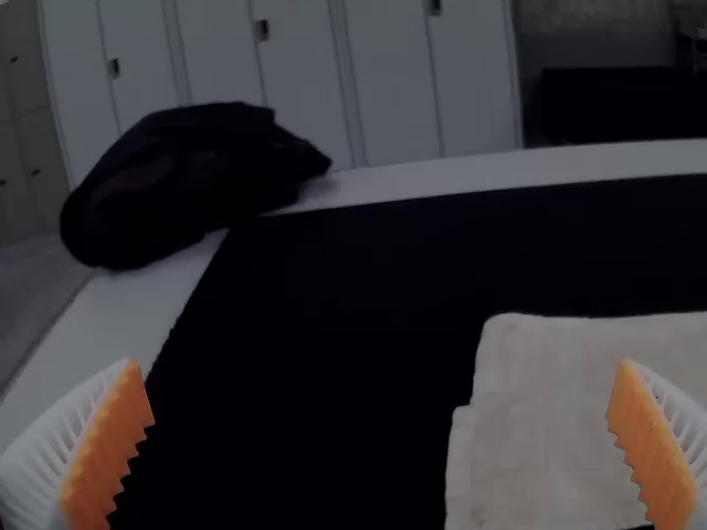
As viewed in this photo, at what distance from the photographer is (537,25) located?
3.522 metres

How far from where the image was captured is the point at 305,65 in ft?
10.597

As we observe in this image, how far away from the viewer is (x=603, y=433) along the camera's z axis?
385 mm

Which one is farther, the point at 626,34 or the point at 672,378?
the point at 626,34

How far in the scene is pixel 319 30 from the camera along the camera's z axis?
3.140 m

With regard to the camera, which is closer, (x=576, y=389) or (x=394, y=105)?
(x=576, y=389)

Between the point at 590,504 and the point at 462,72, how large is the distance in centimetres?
321.4

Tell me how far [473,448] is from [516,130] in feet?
10.634

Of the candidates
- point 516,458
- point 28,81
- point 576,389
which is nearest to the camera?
point 516,458

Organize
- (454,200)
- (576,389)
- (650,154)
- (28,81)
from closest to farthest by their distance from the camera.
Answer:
(576,389) → (454,200) → (650,154) → (28,81)

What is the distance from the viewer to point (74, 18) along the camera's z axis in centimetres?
299.8

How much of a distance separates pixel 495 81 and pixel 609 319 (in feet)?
9.912

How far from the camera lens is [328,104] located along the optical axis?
10.933ft

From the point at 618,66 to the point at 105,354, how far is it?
383.5 centimetres

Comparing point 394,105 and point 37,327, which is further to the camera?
point 394,105

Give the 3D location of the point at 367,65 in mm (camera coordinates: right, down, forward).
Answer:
(-103, -1178, 3239)

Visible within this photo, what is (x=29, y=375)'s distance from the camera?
1.897 ft

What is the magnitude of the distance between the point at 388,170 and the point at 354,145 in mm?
2429

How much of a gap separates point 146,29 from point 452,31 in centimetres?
179.9

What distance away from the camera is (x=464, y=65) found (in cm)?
324.2

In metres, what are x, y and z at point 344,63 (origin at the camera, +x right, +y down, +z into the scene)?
(-0.233, -1.191, 3.230)

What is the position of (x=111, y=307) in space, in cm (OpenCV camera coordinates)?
(-35.6, 4.1, 71.7)

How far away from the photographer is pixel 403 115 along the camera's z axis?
337.2 cm
